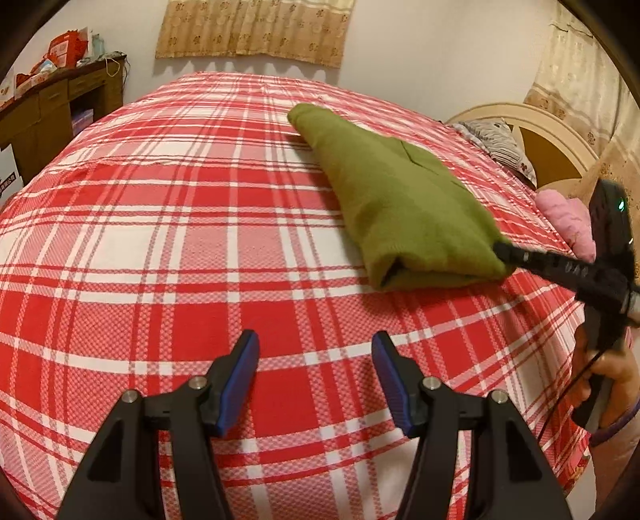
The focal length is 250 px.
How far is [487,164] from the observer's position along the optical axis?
29.70 inches

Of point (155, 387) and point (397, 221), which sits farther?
point (397, 221)

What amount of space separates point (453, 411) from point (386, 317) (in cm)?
9.8

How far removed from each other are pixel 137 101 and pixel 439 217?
0.728 metres

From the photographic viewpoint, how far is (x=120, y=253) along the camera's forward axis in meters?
0.133

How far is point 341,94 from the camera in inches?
32.32

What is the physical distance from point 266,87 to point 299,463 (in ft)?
2.972

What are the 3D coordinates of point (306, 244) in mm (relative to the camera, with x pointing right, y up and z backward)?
(-4, 21, -184)

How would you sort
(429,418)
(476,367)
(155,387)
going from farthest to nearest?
(476,367) > (155,387) > (429,418)

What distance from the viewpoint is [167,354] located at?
0.355 ft

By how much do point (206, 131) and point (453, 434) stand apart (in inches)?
15.45

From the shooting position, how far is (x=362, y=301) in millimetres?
162

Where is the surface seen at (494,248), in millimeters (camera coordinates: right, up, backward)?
(181, 24, -194)

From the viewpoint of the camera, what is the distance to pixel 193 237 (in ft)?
0.528

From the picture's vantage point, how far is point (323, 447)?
9.8 cm

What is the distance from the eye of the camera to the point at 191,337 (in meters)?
0.118

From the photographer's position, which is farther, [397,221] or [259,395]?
[397,221]
